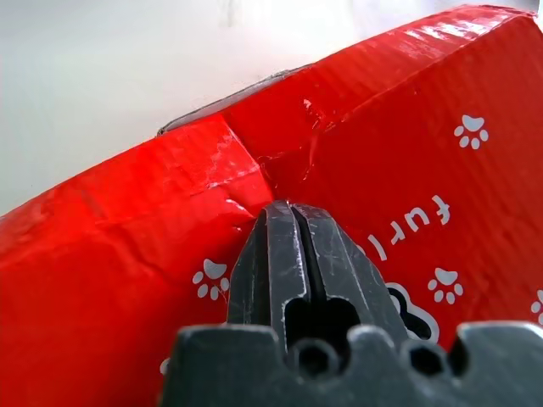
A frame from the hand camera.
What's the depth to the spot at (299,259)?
Measured from the camera, the spot at (299,259) is 7.0 centimeters away.

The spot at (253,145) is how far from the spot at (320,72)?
The direct distance between the spot at (320,72) and the spot at (253,145) works out to 3.8 centimeters.

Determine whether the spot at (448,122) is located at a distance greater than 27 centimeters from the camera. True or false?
false

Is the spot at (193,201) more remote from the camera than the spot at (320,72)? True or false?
false

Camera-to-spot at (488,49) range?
From the viewpoint of this photo, the spot at (488,49) is 12.8 centimeters away.

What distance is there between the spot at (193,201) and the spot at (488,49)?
The spot at (193,201) and the spot at (488,49) are 12.4 centimeters apart.

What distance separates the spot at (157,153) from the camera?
Measured from the camera, the spot at (157,153) is 10.6 centimeters away.

